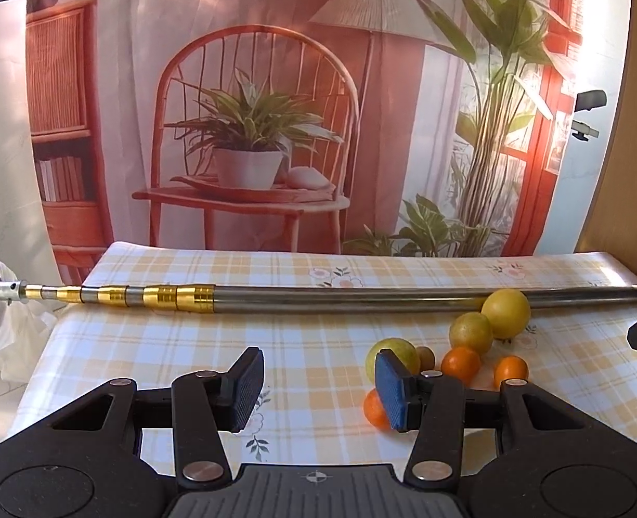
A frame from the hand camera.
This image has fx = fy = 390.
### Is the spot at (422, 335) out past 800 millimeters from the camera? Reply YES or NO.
NO

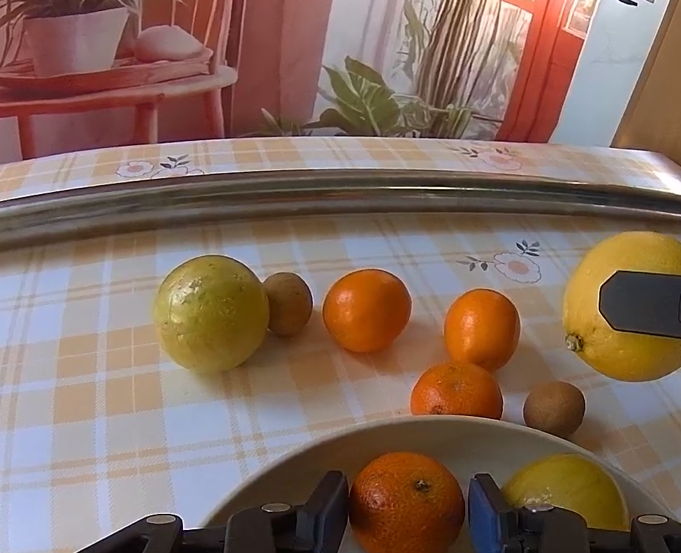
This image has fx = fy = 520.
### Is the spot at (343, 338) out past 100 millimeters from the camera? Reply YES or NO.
YES

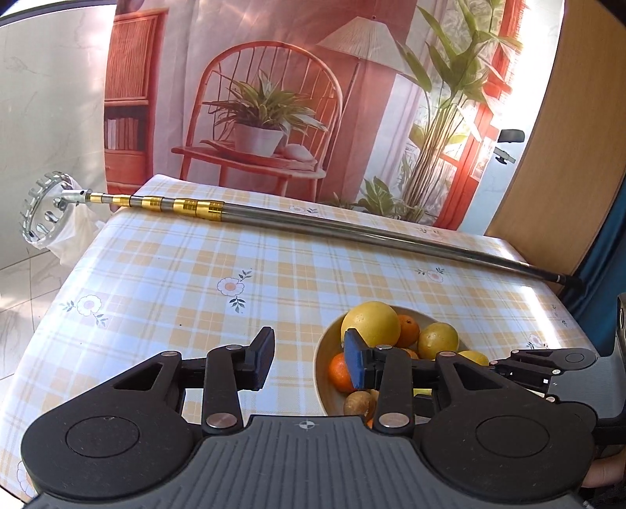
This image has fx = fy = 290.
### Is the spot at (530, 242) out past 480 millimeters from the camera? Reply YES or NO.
YES

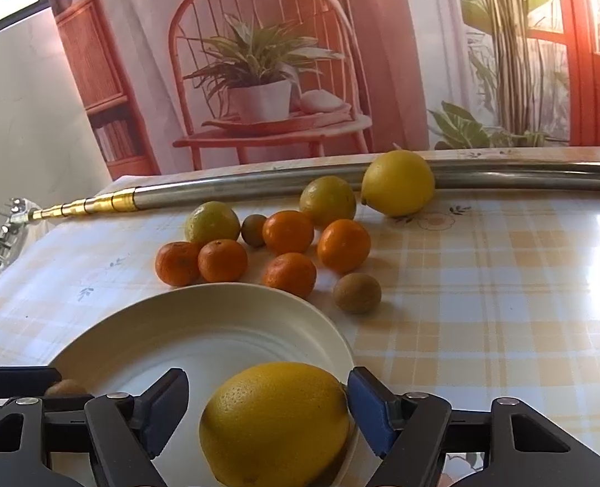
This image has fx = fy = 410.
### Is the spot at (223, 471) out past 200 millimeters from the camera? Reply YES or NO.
NO

